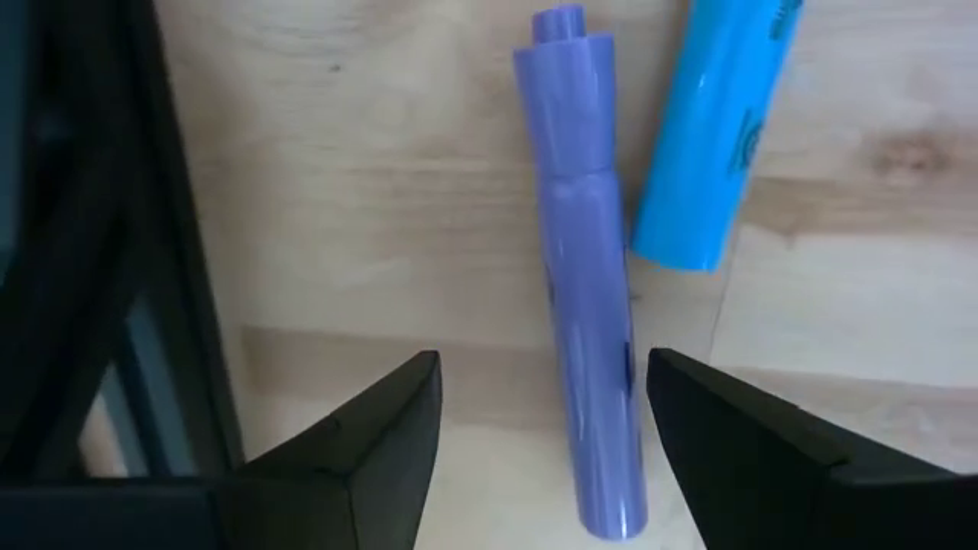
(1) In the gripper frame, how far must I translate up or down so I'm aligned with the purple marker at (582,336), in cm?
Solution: up: 1.0
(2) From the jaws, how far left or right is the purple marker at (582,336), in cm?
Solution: right: 0.8
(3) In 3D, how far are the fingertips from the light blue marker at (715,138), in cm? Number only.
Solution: 5.8
